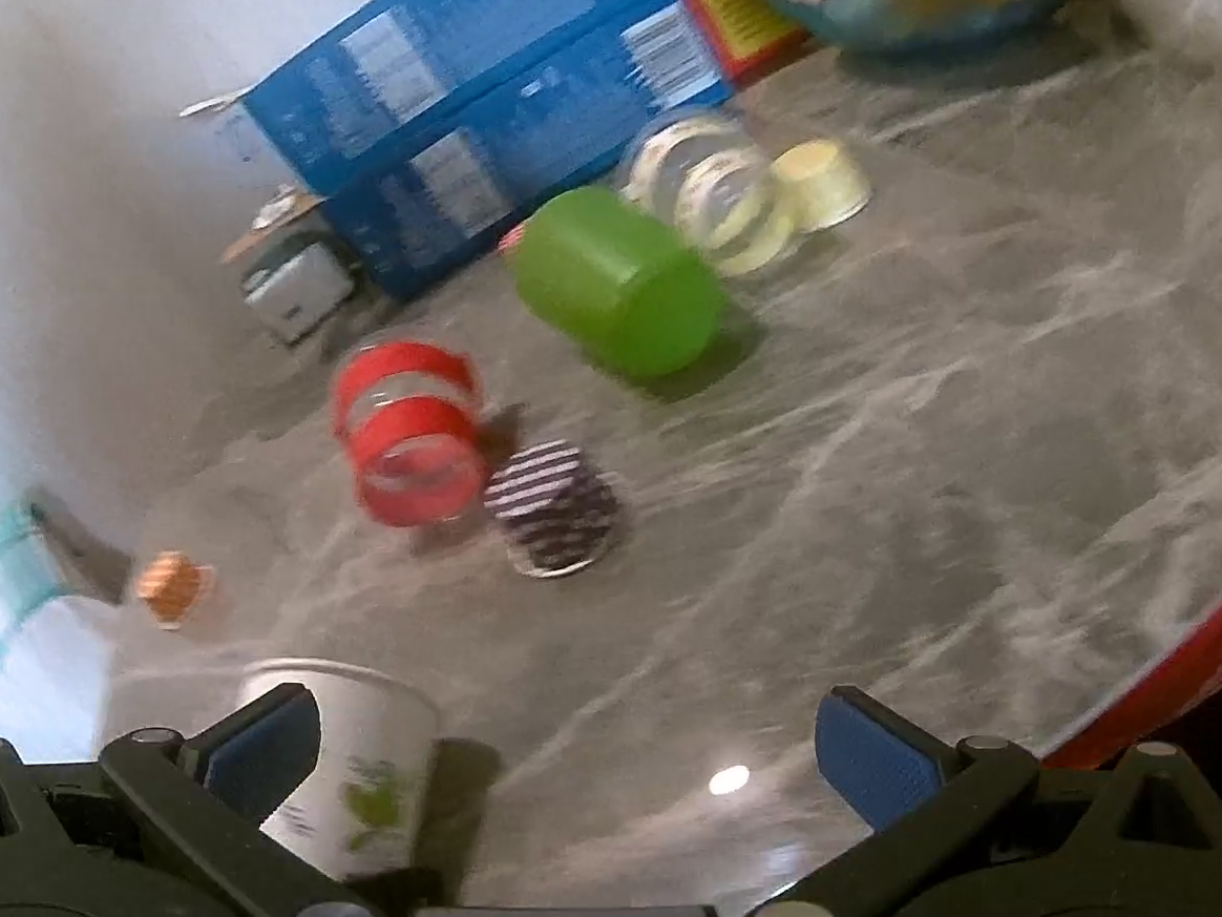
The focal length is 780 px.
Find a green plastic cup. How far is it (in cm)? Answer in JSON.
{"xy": [605, 272], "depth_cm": 31.1}
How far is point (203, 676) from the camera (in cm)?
38.5
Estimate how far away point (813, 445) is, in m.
0.26
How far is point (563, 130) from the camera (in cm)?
52.5
